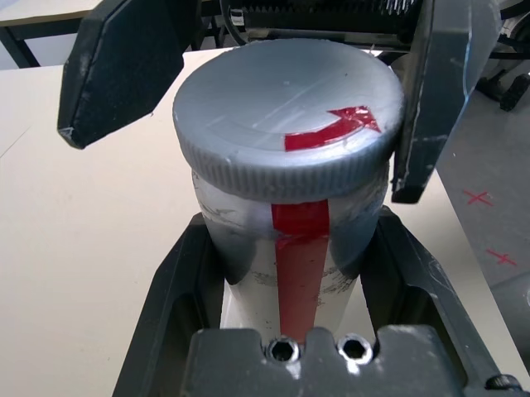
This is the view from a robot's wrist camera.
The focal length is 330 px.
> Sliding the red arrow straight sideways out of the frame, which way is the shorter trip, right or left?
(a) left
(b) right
(b) right
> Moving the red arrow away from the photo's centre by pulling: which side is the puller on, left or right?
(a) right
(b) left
(a) right
